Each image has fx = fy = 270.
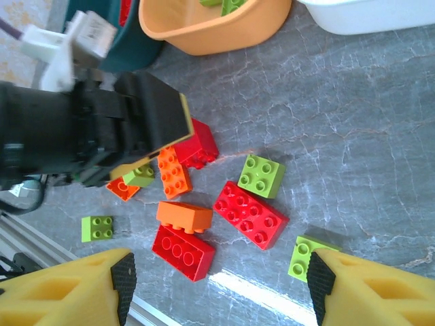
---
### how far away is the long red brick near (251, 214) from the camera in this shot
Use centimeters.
22.8 cm

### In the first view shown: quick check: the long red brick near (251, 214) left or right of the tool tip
Right

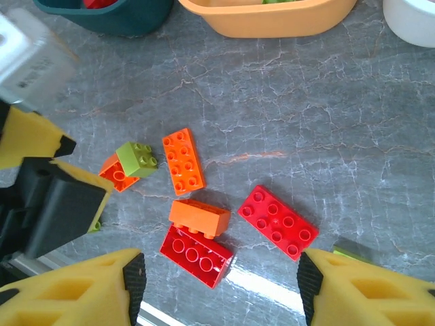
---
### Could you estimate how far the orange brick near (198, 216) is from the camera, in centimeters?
23.5 cm

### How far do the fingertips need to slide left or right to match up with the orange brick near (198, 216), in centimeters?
Left: 1.9 cm

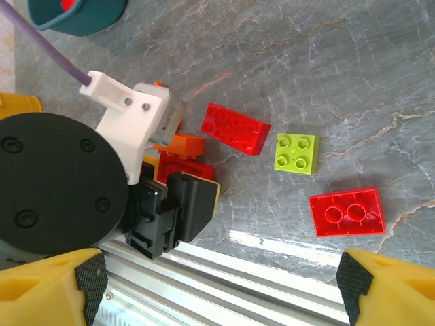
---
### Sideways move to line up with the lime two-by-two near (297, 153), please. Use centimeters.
Right: 6.2 cm

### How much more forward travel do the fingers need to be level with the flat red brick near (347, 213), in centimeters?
9.0 cm

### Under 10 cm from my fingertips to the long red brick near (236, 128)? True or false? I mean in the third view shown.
False

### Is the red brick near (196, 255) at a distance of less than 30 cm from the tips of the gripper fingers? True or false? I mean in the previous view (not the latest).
True

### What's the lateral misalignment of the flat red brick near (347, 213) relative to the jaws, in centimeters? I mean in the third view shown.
Right: 9.3 cm

